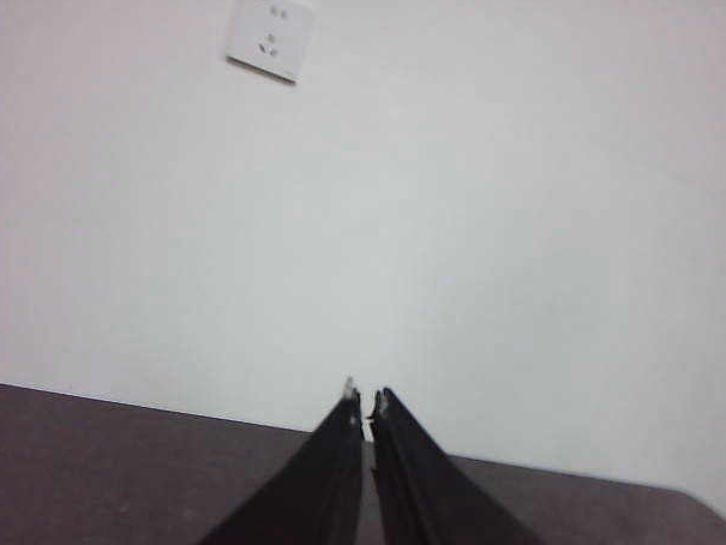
depth reading for the point at column 244, row 411 (cm): 79.3
distance from camera to the point at column 465, row 508 (cm): 7.5
which nearer the point at column 249, row 507 vs the point at column 95, row 12: point at column 249, row 507
depth excess of the point at column 426, row 387 over the point at column 148, row 431 (cm): 16.0
lens-to-point at column 385, row 209 distance (cm): 77.1
spatial distance the point at column 385, row 209 to the point at column 244, row 411 (cm): 35.6
3D dist the point at column 148, row 431 to the point at column 95, row 12 (cm): 50.5
